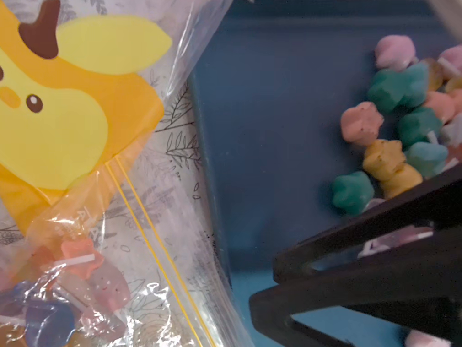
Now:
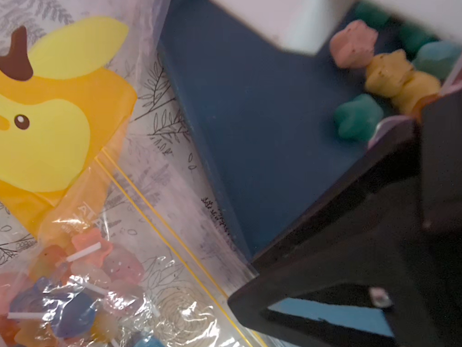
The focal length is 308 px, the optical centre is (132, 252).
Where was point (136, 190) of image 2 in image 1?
[139, 204]
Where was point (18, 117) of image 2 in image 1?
[31, 97]
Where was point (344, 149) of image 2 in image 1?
[335, 217]
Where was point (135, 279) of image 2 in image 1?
[119, 298]
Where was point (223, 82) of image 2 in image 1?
[242, 120]
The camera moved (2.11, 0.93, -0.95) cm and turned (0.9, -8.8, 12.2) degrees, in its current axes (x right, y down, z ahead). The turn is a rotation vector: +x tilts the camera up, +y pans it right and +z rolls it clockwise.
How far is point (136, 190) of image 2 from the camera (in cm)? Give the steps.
Same point in image 1: (139, 204)
Lens distortion: small
Without the rotation = (139, 204) rotated by (-0.9, 8.8, -12.2) degrees = (176, 203)
Disparity in x = 176 − 136 = 40 px
Pixels from centre = 176 − 132 = 44 px
Depth = (focal length × move right − pixels from centre × move ahead) / disparity = (308 × 2.11 − 44 × (-0.95)) / 40 = (649.88 − (-41.8)) / 40 = 691.68 / 40 = 17.3 cm
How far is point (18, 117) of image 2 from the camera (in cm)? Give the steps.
Same point in image 1: (31, 97)
Lens distortion: small, but non-square pixels can throw off triangulation
Estimated depth ≈ 14.9 cm
